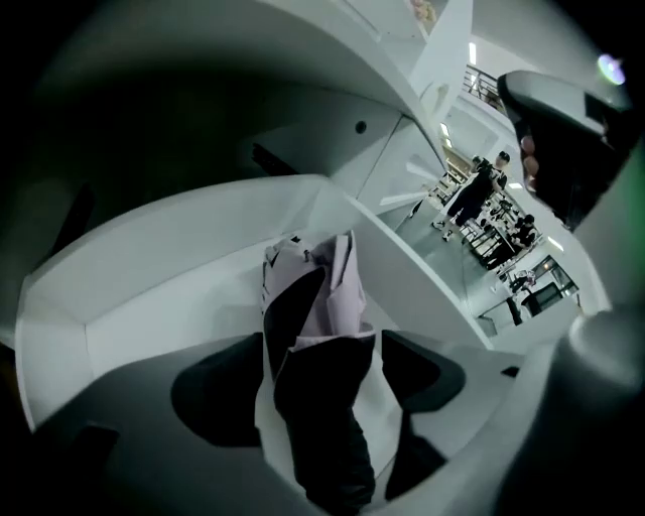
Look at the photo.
Let me know the depth of the open white drawer at 181,271. In cm, please. Just the number.
12.3

Depth estimate for the point at 190,272, please. In cm, please. Just the number.
12.9

What's the camera depth reading for the point at 192,286, in cm? Just the number.
12.3

Report the depth value at the point at 196,198. In cm, please. Just the number.
9.2

Kindly provide the distance between the point at 438,172 and the open white drawer at 181,271. In cm, please. Just the number.
58.6

Not the pixel distance, the real one: how far is the point at 194,302 from the point at 196,198, in cm? Just the number.
9.5

Which object, the point at 194,302 or the point at 234,261, has more distance to the camera?
point at 234,261

Estimate the distance from the camera to the point at 374,313. In cm, please. Just the number.
17.8

